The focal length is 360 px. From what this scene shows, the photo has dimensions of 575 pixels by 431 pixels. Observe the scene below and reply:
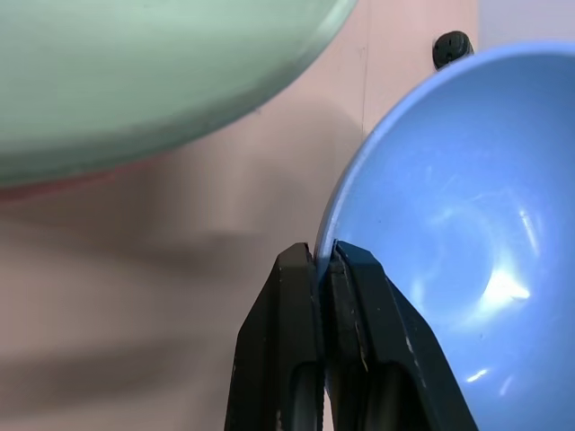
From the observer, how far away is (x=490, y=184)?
129mm

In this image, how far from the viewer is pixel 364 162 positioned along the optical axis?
83 mm

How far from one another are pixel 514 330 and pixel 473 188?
0.060 metres

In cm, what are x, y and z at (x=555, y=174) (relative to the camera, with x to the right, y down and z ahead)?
(10.0, -1.5, 12.8)

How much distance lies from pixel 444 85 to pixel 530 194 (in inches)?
2.70

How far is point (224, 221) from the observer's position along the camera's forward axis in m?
0.146

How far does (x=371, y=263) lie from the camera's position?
0.077 m

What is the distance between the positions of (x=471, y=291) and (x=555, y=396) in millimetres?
48

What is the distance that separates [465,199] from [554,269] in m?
0.048

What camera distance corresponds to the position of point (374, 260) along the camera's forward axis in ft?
0.259

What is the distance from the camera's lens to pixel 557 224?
0.132 m

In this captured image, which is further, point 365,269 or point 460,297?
point 460,297

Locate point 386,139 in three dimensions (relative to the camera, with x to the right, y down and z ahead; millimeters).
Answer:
(30, -22, 101)

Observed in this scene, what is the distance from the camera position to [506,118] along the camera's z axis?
117 mm

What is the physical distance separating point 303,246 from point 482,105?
0.244 ft

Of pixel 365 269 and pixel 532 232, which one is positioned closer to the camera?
pixel 365 269

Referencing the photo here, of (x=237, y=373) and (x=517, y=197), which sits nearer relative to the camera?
(x=237, y=373)

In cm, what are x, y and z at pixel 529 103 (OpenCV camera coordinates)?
(8.0, -3.6, 11.2)

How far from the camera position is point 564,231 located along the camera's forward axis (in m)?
0.132

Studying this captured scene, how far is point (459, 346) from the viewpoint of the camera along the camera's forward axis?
139 millimetres
